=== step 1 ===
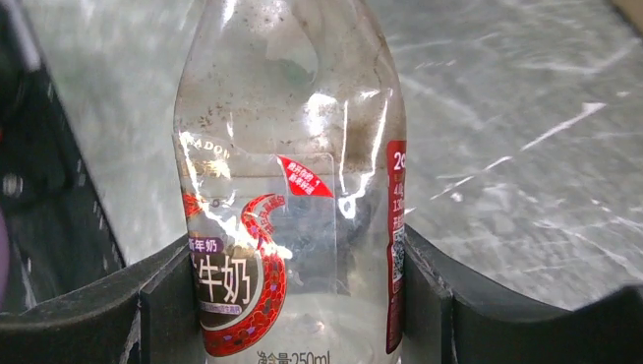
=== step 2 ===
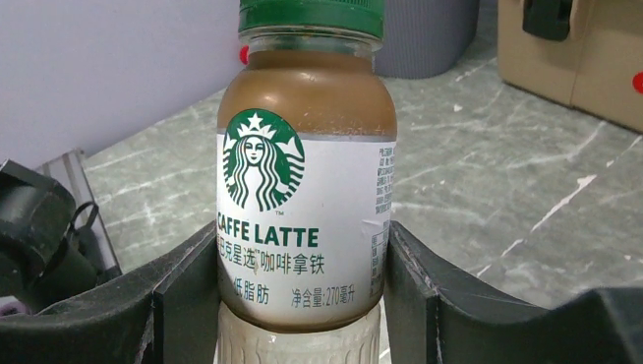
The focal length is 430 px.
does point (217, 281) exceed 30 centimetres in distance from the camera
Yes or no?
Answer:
No.
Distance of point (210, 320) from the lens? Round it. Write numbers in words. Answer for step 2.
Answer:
Twelve centimetres.
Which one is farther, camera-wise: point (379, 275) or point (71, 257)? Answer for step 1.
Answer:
Point (71, 257).
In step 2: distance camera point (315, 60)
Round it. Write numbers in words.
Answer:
Eleven centimetres.
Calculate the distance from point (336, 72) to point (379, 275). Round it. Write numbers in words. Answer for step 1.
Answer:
Five centimetres.
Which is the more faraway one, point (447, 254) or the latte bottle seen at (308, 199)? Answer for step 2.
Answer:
Point (447, 254).
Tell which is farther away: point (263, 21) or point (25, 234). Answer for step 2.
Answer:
Point (25, 234).
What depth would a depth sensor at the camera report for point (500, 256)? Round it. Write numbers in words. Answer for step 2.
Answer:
Thirty-seven centimetres.
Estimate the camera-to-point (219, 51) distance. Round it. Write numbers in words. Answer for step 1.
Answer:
Ten centimetres.
